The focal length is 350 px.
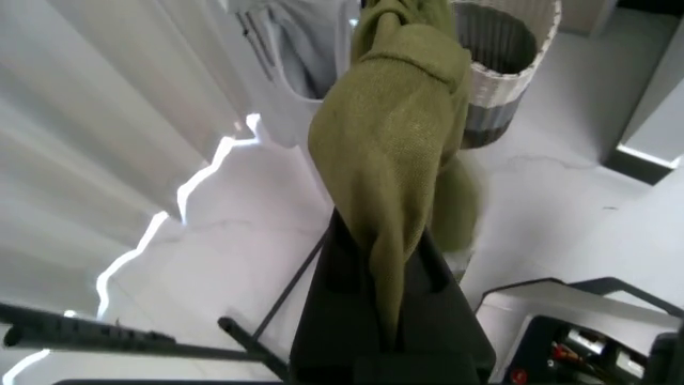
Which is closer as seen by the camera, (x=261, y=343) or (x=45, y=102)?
(x=45, y=102)

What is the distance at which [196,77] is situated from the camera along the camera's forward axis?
117.3 cm

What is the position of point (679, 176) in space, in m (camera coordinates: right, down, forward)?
(1.024, -0.056, 1.041)

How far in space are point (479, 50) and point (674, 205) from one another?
76.3 cm

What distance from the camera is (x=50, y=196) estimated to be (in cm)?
98.3

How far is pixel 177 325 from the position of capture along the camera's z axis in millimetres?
1143

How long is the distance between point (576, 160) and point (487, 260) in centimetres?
46.4

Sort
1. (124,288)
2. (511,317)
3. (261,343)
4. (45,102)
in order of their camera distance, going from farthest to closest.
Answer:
1. (124,288)
2. (261,343)
3. (45,102)
4. (511,317)

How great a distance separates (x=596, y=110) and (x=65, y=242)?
1829 millimetres

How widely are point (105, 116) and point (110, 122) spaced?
0.080 feet

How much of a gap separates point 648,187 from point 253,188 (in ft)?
4.268

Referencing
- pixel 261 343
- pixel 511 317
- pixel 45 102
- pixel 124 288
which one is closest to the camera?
pixel 511 317

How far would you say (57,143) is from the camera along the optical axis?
36.64 inches

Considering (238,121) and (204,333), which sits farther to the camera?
(238,121)

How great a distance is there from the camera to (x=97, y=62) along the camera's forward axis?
0.917 metres

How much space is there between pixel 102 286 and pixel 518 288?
4.426 feet

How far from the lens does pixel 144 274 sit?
1.256 metres

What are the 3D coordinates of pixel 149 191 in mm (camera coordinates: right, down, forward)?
(-679, -12, 1231)

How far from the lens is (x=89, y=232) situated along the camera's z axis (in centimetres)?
113.1

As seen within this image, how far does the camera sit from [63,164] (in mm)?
970

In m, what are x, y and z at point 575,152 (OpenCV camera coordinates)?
(0.786, -0.143, 1.150)

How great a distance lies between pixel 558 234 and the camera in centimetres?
103.7
